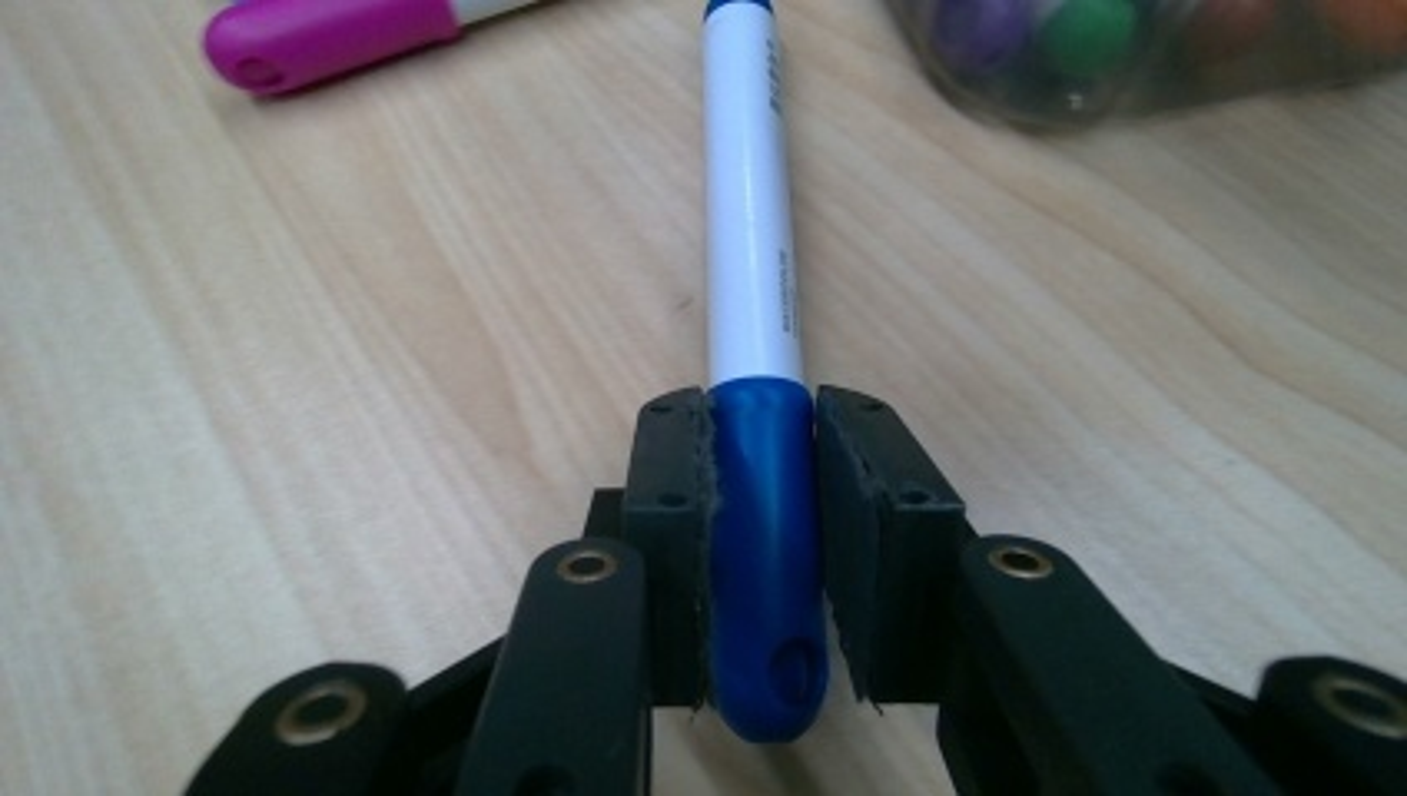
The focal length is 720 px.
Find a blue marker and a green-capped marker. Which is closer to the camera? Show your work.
Blue marker: pixel (764, 538), depth: about 8.5 cm
Green-capped marker: pixel (1073, 41), depth: about 12.3 cm
Compare the depths: 8.5 < 12.3
Answer: blue marker
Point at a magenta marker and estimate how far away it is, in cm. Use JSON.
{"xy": [280, 41], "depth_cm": 13.7}
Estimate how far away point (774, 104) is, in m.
0.12
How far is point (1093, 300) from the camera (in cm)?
12.6
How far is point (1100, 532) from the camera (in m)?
0.11
